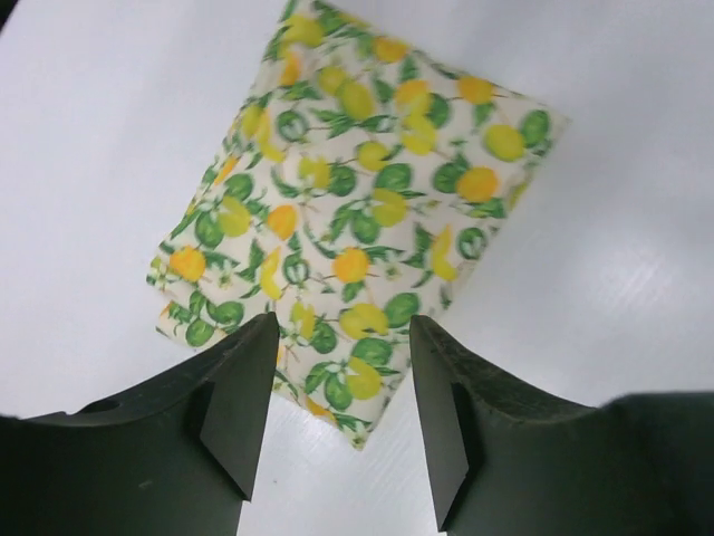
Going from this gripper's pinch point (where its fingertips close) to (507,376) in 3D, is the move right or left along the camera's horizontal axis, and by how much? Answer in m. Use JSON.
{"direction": "right", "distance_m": 0.036}

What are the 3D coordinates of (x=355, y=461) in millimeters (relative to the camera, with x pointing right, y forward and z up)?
(-3, 286, -123)

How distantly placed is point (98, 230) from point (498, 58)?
0.974ft

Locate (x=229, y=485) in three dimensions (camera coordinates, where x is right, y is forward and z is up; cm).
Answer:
(-2.8, 9.3, -4.5)

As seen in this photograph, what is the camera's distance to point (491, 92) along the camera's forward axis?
0.859 ft

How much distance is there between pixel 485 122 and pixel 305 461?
9.64 inches

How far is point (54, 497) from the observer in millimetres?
46

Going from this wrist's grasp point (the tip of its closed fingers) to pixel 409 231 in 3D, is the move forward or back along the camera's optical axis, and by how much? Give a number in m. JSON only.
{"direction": "forward", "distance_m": 0.106}

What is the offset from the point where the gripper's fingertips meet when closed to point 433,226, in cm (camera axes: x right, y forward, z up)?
(4.8, 10.5, 4.4)

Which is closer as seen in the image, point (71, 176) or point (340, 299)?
point (340, 299)

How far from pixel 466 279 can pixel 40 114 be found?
0.326m

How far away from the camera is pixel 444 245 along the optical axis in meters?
0.254

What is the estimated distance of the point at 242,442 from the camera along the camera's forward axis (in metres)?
0.103

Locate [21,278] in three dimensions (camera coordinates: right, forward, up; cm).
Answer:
(-25.2, 32.1, -0.3)

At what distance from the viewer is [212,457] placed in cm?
8.2

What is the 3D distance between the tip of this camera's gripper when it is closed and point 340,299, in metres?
0.111

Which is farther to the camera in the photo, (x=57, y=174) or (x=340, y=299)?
(x=57, y=174)

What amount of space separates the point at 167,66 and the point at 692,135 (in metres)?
0.339

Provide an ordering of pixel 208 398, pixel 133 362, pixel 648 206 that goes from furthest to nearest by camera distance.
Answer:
pixel 133 362, pixel 648 206, pixel 208 398

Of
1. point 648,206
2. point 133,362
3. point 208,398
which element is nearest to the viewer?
point 208,398

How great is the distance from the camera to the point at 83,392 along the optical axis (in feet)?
1.036

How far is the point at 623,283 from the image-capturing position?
25.9cm

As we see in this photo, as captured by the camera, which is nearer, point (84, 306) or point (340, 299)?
point (340, 299)

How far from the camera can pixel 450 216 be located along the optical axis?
254mm

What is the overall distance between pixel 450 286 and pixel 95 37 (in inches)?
12.04

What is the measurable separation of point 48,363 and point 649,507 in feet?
1.263

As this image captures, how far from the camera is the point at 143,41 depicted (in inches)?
12.04
